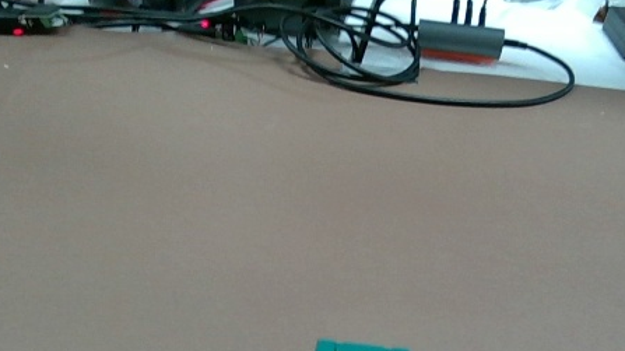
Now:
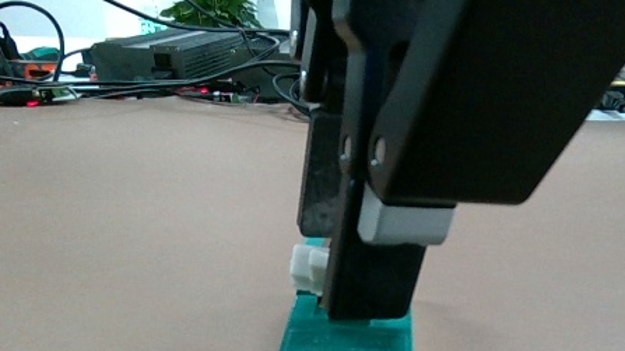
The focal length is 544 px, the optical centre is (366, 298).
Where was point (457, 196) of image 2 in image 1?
moved
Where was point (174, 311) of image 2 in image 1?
out of view
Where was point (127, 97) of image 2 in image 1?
[122, 27]
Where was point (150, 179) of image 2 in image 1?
[153, 175]
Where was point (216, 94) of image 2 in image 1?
[217, 28]
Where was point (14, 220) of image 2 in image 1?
[24, 237]
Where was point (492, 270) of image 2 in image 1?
[484, 335]
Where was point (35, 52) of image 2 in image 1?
out of view
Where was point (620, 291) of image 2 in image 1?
out of view
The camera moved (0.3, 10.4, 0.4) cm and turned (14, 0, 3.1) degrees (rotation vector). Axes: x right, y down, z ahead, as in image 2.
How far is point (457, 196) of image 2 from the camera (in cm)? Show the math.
In image 1: it moved, so can't triangulate
Estimated depth ≈ 12.1 cm
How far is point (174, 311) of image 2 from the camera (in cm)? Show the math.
In image 1: out of view, so can't triangulate
Estimated depth ≈ 24.7 cm
